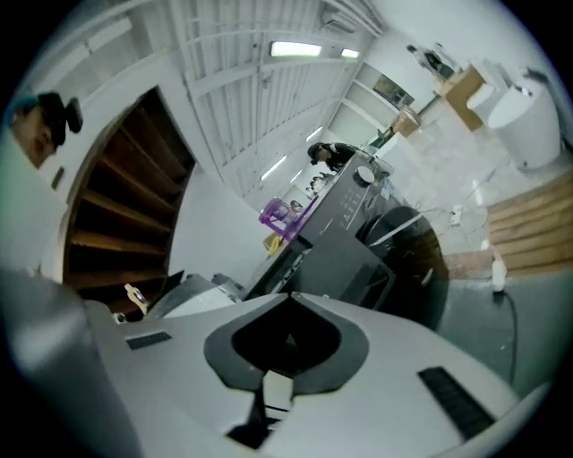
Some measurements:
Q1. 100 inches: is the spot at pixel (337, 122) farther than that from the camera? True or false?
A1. true

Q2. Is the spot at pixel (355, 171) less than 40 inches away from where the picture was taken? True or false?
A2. true

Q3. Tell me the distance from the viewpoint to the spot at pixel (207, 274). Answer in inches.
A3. 55.4 inches

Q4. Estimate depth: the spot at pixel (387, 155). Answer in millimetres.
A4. 2093 millimetres

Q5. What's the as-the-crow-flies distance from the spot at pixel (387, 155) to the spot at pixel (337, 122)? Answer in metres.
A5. 3.961 metres

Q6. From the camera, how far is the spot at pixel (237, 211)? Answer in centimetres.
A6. 170.1 centimetres

